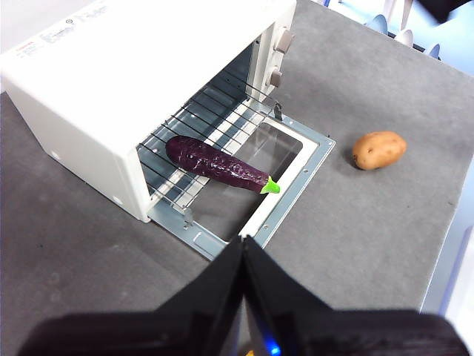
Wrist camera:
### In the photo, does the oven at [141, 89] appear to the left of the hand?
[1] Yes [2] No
[1] Yes

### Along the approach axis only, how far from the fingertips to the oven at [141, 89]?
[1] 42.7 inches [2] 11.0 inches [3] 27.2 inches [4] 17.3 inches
[2] 11.0 inches

